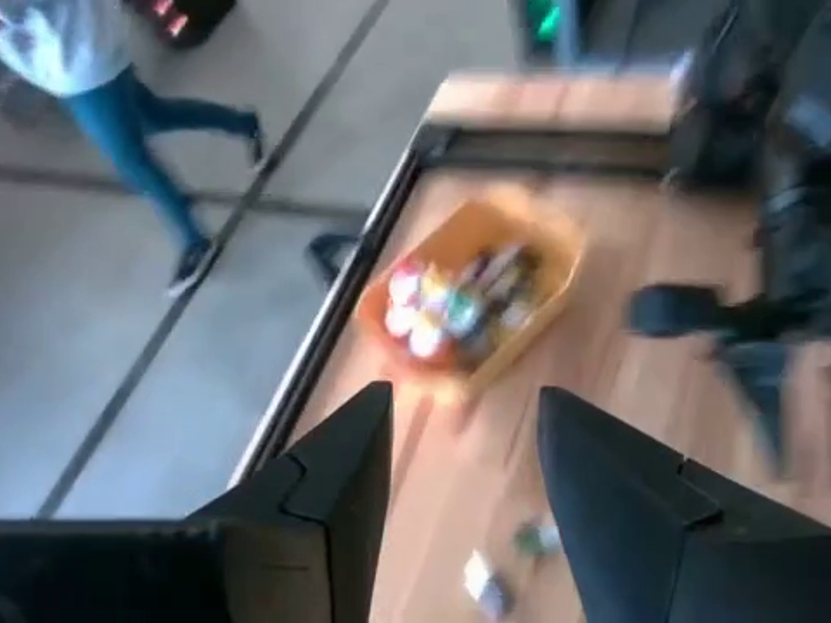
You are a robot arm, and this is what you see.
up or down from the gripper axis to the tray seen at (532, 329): down
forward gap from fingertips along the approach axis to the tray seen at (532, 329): 0.396 m
